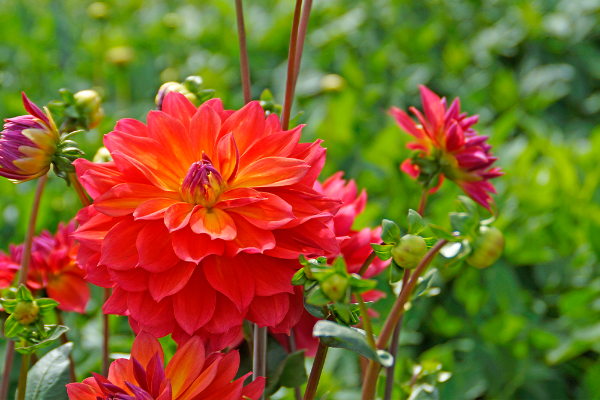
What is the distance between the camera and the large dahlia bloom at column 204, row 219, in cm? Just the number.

38.9

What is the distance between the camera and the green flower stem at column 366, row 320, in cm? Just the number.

33.7

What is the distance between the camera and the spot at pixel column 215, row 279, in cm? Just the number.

37.1

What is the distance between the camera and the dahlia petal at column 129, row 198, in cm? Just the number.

37.9

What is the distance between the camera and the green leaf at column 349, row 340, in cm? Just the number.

33.3

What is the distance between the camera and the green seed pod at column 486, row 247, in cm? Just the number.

37.8

